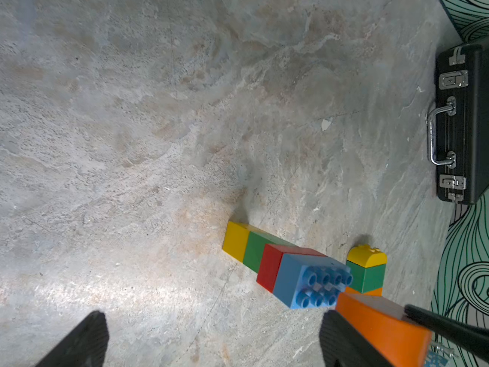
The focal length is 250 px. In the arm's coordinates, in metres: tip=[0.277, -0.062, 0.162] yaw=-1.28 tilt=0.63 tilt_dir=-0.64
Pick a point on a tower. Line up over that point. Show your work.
Tower: pixel (277, 263)
Spot straight below the gripper: (127, 219)
Offset right in the picture ≈ 0.094 m
Offset up in the picture ≈ -0.024 m
Picture right, in the arm's axes = (cos(yaw), sin(yaw)) = (cos(-1.28), sin(-1.28)) = (0.287, -0.958)
Picture up, in the arm's axes = (-sin(yaw), cos(yaw)) = (0.958, 0.287)
Move = offset right · picture right + offset up · picture up = 0.094 · (0.287, -0.958) + (-0.024) · (0.958, 0.287) = (0.004, -0.097) m
Target = tip + move = (0.277, -0.062) + (0.004, -0.097) = (0.281, -0.159) m
Distance to move = √(0.004² + (-0.097)²) = 0.097 m
Lined up before moving (within 0.02 m)? 0.097 ≥ 0.02, so no
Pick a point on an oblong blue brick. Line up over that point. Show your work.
Oblong blue brick: pixel (312, 283)
Spot straight below the gripper: (127, 219)
Offset right in the picture ≈ 0.103 m
Offset up in the picture ≈ -0.031 m
Picture right, in the arm's axes = (cos(yaw), sin(yaw)) = (cos(-1.28), sin(-1.28)) = (0.287, -0.958)
Picture up, in the arm's axes = (-sin(yaw), cos(yaw)) = (0.958, 0.287)
Move = offset right · picture right + offset up · picture up = 0.103 · (0.287, -0.958) + (-0.031) · (0.958, 0.287) = (0.000, -0.108) m
Target = tip + move = (0.277, -0.062) + (0.000, -0.108) = (0.277, -0.170) m
Distance to move = √(0.000² + (-0.108)²) = 0.108 m
Lined up before moving (within 0.02 m)? 0.108 ≥ 0.02, so no
